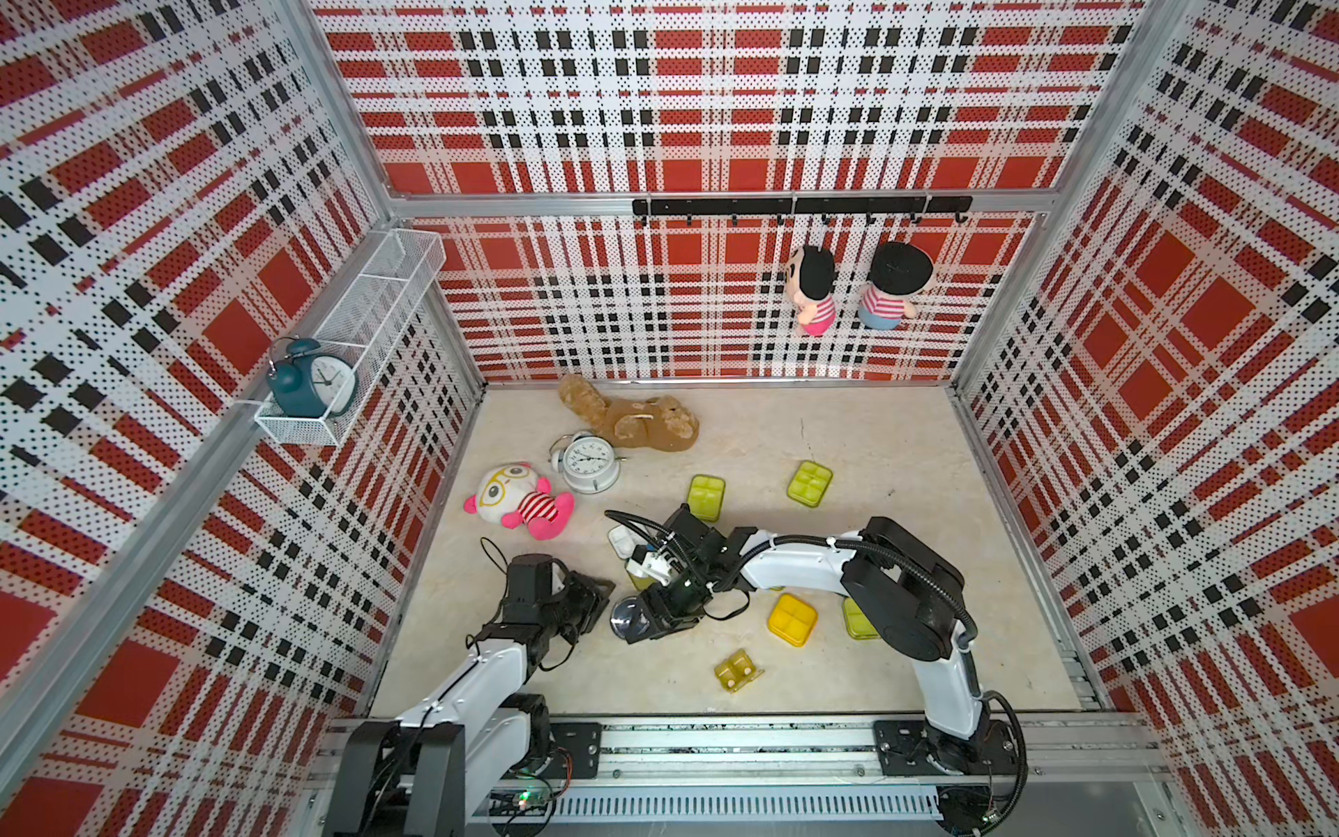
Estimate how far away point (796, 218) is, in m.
0.964
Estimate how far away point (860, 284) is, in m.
1.084
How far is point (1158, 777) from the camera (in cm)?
73.7
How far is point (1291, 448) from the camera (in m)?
0.579
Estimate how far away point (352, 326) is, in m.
0.803
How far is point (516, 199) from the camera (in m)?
0.914
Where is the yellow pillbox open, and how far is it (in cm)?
(792, 621), 86.5 cm
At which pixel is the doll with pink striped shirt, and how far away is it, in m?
(811, 282), 0.973 m
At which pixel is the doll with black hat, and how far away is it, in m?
(899, 270), 0.946 m
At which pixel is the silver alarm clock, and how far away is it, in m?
(587, 462), 1.045 m
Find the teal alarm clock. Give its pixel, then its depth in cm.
(303, 381), 62.3 cm
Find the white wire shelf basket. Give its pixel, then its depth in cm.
(330, 385), 66.3 cm
